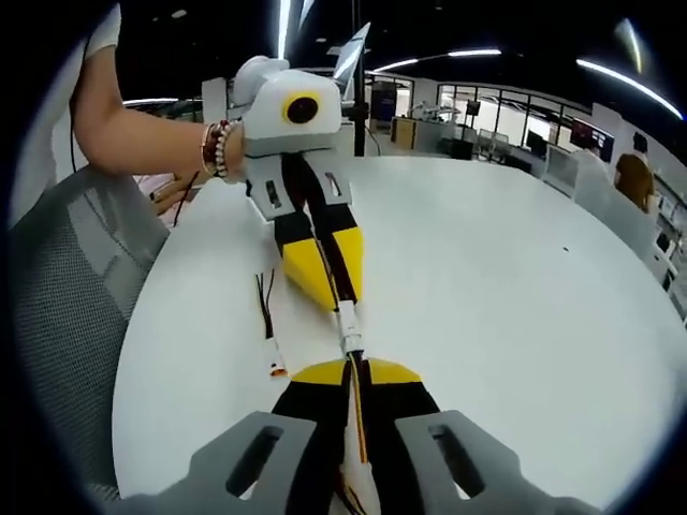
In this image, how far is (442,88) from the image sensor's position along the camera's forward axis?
4.808 meters

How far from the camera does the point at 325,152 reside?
17.7cm

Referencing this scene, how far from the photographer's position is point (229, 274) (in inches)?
7.81

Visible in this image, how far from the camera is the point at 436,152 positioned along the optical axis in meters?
4.441

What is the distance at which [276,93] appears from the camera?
115 mm

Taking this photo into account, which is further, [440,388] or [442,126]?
[442,126]

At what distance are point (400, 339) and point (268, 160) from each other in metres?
0.167

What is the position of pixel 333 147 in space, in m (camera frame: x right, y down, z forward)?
(-0.016, -0.099, 0.180)

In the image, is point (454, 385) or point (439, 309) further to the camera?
point (439, 309)

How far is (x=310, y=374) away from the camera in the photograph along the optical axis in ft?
0.309

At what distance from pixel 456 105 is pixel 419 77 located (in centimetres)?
137.5

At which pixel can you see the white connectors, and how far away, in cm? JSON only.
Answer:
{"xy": [350, 322], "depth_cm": 14.0}

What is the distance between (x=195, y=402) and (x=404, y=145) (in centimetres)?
541.2

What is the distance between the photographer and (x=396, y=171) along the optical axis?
478 millimetres

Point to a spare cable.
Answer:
(268, 322)

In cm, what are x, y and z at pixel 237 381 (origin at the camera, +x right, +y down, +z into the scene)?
(-7.4, 7.7, 11.8)

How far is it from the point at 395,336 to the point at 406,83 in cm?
716.6

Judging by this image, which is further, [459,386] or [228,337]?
[228,337]

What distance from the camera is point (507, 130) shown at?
13.332 ft
